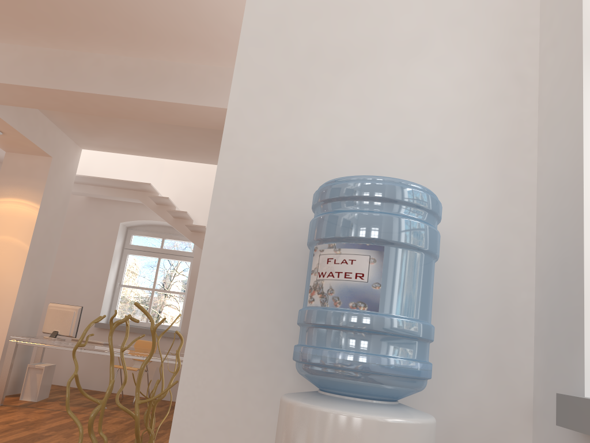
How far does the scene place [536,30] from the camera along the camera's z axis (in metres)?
1.93

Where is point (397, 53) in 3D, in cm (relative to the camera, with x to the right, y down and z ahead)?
(38, -63, 191)

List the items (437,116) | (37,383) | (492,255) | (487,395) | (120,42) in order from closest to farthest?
1. (487,395)
2. (492,255)
3. (437,116)
4. (120,42)
5. (37,383)

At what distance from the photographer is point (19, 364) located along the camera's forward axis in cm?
645

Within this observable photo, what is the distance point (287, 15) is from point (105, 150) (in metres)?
6.01

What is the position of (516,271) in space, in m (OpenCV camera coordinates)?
(0.74, 0.17, 1.71)

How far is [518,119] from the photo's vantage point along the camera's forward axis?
184 cm

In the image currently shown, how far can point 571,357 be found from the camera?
141cm

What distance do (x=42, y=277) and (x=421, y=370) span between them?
6.59 metres

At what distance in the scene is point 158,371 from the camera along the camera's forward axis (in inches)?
308

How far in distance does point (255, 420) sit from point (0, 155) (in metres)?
8.27

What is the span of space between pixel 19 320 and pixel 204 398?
18.7ft

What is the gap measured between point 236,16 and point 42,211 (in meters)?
4.13

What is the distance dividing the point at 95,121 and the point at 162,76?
212 centimetres

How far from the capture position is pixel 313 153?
1823 mm

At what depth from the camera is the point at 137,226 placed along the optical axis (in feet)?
28.7

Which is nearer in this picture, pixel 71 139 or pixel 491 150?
pixel 491 150

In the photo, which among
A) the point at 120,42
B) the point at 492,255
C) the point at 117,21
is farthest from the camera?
the point at 120,42

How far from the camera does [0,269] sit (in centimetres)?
629

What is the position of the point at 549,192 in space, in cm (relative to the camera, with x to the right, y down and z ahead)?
(83, -9, 167)

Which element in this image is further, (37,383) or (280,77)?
(37,383)

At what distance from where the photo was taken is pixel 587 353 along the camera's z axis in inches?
53.1

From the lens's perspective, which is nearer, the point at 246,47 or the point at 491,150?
the point at 491,150
